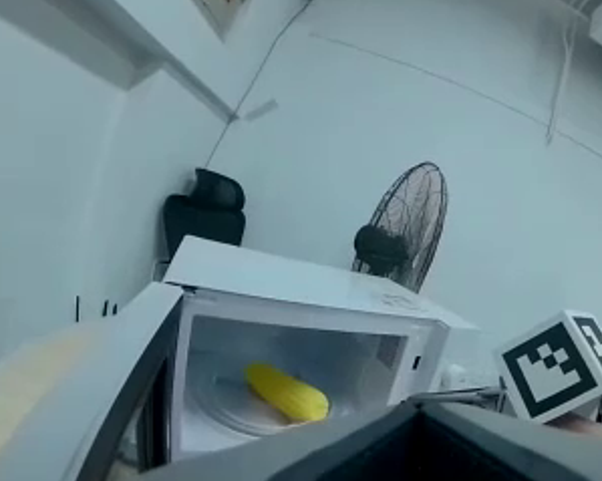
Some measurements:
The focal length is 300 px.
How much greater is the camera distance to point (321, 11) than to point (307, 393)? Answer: 1.27 m
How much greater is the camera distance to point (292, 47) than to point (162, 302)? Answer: 1.48 m
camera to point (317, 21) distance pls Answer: 1.71 m
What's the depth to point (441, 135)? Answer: 1.60 m
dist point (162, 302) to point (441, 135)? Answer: 1.76 m
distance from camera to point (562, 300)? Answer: 1.48 m
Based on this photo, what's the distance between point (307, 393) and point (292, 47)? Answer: 1.90 m
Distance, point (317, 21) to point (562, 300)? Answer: 2.44 m
